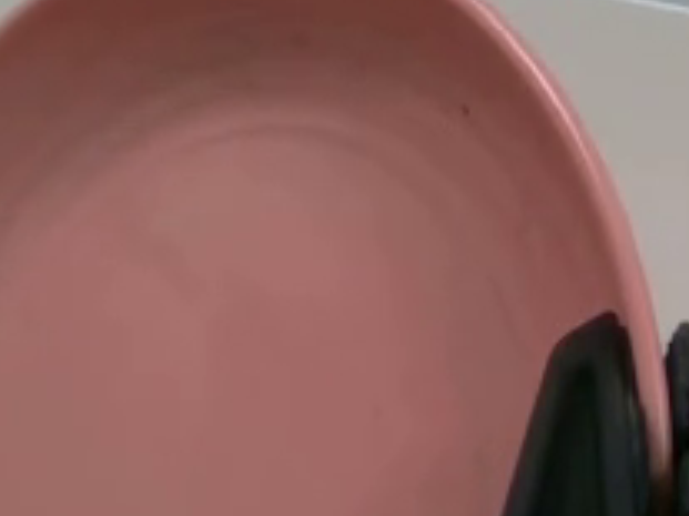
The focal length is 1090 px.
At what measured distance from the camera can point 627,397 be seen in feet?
0.338

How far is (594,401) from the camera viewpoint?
0.102 m

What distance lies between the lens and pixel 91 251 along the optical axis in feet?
0.597

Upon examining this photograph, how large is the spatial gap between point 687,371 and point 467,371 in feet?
0.131

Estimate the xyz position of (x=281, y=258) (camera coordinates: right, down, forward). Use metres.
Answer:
(-0.009, 0.000, 0.163)

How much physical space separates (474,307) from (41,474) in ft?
0.267

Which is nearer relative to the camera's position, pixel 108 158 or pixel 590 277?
pixel 590 277

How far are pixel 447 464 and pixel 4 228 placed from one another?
8.6 centimetres

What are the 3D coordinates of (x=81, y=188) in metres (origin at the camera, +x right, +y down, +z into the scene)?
(-0.040, -0.010, 0.183)

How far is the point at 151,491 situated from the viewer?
0.562 feet

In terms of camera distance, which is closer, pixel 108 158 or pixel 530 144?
pixel 530 144

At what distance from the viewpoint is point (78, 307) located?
18.2cm

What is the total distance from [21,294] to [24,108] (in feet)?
0.099

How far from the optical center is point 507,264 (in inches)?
5.42

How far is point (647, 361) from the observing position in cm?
10.7

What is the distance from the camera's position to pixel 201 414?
168 millimetres

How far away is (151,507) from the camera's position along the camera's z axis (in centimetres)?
17.1

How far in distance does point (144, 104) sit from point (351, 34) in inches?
1.50

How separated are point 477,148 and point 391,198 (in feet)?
0.054

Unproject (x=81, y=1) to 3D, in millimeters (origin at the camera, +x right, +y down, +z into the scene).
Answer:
(-35, -35, 167)
